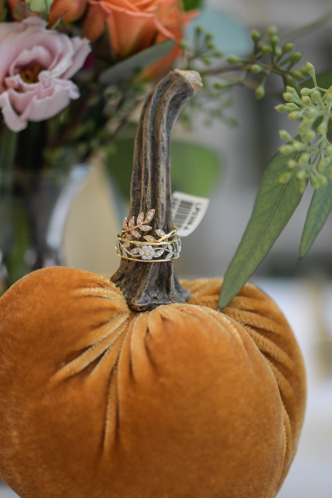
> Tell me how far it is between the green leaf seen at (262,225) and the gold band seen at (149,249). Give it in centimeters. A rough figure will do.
3 cm
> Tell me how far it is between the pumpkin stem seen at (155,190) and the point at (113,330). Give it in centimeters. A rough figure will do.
4 cm
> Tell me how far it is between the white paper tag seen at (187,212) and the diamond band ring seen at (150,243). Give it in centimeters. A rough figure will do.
4 cm
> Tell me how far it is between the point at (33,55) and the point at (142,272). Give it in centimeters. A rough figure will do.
9 cm
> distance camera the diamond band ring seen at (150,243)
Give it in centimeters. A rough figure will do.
18 cm
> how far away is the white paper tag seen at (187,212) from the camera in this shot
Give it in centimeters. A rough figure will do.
21 cm
